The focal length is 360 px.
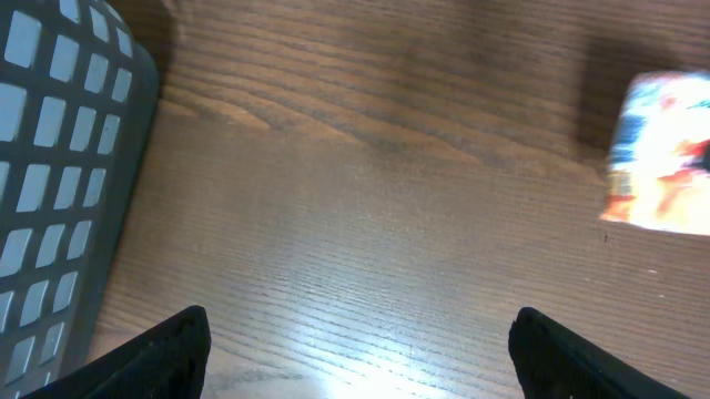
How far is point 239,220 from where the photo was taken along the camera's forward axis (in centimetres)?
28.3

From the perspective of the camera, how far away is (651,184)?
0.663 feet

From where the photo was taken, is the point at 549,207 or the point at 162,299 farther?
the point at 162,299

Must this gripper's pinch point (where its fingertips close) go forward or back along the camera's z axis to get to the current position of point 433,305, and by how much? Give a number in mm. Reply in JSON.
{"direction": "forward", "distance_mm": 172}

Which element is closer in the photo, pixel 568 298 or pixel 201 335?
pixel 201 335

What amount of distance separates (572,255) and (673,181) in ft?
0.261

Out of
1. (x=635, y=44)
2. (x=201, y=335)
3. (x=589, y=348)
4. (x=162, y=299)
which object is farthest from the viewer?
(x=162, y=299)

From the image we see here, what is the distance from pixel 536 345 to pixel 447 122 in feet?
0.676

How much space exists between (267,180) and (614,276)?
0.263m

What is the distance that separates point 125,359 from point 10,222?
0.179 metres

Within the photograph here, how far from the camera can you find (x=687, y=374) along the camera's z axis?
248mm

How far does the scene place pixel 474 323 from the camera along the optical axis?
0.264 m

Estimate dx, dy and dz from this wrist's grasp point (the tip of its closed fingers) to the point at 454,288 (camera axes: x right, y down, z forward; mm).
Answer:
(72, 31, 170)

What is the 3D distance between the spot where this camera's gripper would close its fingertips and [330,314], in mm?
189

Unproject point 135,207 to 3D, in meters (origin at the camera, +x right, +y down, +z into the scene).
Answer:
(-0.181, 0.006, 0.292)

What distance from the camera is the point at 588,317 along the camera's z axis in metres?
0.255

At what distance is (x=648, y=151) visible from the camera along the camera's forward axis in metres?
0.202

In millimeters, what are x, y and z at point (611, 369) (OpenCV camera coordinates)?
(45, 30, 62)

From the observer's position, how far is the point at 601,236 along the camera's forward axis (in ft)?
0.834

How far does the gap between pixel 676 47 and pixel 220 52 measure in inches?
13.12

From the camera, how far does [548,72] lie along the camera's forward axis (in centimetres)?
25.8

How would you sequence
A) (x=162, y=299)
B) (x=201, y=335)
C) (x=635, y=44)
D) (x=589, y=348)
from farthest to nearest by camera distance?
(x=162, y=299) → (x=635, y=44) → (x=201, y=335) → (x=589, y=348)

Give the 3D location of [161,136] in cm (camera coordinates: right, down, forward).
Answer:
(-15.9, -5.2, 29.0)

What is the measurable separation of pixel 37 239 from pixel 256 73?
0.584 feet

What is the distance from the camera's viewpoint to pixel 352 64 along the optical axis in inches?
10.76

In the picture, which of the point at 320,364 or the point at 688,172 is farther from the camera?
the point at 320,364

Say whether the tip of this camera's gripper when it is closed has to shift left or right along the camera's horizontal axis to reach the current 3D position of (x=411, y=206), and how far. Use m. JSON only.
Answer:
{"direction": "right", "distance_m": 0.041}
